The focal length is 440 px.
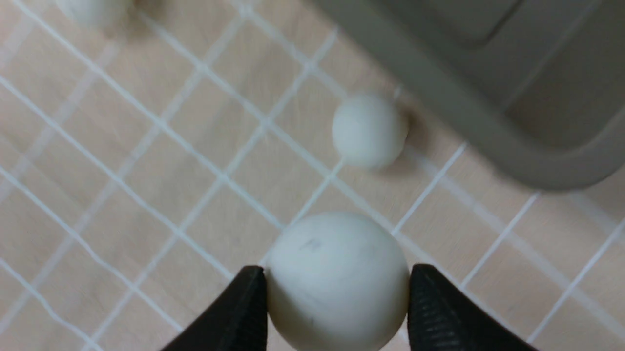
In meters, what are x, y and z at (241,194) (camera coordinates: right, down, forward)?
(-0.047, 0.007, 0.260)

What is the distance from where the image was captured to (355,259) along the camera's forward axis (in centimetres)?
10.8

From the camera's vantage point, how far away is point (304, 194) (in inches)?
10.20

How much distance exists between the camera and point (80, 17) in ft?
0.77

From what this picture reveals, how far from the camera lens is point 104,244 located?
0.856 feet

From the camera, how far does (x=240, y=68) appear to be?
26.0cm

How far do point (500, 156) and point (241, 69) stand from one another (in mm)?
158

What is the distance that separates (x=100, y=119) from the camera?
262 millimetres

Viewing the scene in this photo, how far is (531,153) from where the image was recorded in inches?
6.51

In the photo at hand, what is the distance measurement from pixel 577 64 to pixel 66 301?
0.33m

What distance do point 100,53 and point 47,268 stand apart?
0.13 meters

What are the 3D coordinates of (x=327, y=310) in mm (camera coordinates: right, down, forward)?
(1, 30, 104)

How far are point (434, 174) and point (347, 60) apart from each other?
0.08 m

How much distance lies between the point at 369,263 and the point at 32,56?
0.846ft

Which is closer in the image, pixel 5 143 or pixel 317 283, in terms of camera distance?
pixel 317 283

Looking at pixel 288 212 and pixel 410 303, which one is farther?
pixel 288 212

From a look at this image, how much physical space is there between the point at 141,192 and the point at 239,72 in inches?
3.57

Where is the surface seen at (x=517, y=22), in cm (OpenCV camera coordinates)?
(11.0, -9.2, 25.2)

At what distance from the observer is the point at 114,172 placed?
0.26 m

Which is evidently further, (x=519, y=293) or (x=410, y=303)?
(x=519, y=293)

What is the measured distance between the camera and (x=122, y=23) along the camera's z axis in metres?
0.26
